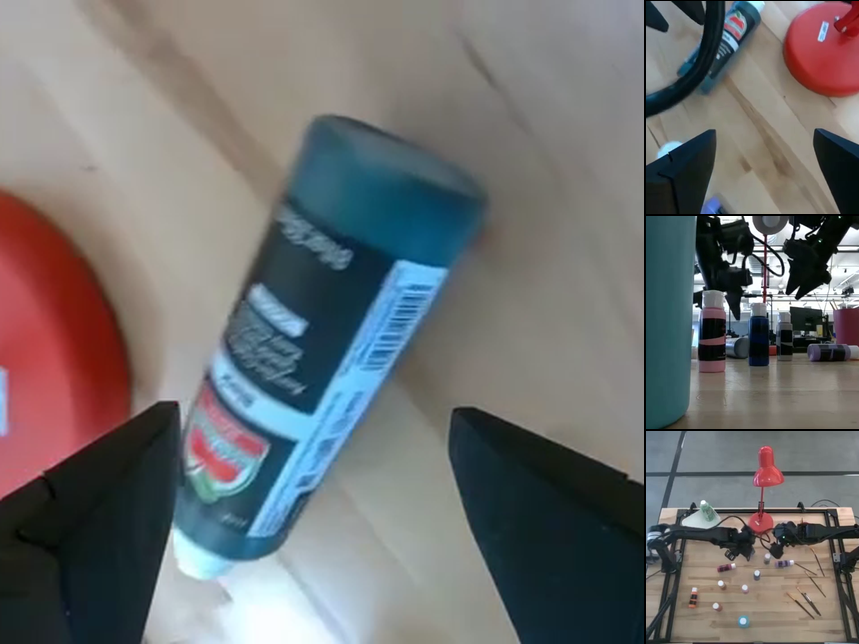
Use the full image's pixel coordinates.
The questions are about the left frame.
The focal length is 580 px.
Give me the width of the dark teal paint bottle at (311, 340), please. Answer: 4.5 cm
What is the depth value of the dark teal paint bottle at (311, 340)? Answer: 14.7 cm
